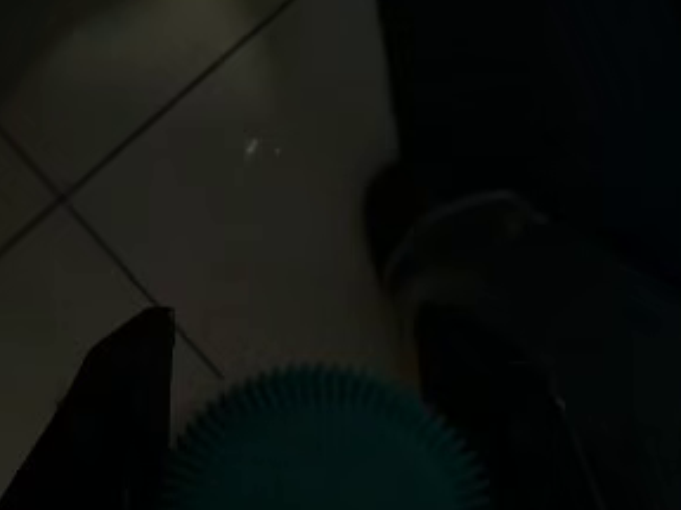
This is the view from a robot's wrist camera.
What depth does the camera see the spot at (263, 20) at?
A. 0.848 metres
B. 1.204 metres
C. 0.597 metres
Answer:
C.
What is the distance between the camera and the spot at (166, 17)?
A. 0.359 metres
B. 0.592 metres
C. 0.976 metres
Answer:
B.
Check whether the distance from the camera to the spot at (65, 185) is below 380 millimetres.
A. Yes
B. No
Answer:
B.
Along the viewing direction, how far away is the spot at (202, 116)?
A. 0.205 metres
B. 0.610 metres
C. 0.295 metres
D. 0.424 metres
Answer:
B.
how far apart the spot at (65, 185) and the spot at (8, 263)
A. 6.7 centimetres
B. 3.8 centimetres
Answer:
A.
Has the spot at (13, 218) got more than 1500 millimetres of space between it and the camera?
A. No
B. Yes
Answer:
A.
